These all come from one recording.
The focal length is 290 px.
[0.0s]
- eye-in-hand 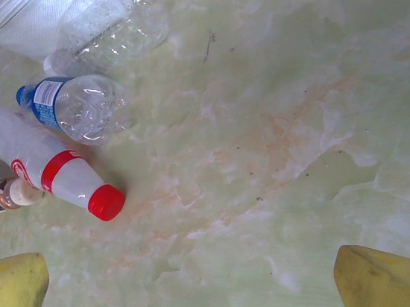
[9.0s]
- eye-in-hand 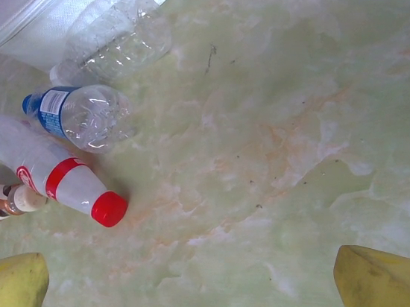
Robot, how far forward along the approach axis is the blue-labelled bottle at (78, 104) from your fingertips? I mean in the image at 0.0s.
17.4 centimetres.
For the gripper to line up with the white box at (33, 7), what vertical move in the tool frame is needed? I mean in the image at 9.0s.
Up: 8.0 centimetres.
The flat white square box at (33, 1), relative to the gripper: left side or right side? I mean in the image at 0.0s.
Left.
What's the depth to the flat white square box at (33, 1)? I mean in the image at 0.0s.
26.0 centimetres.
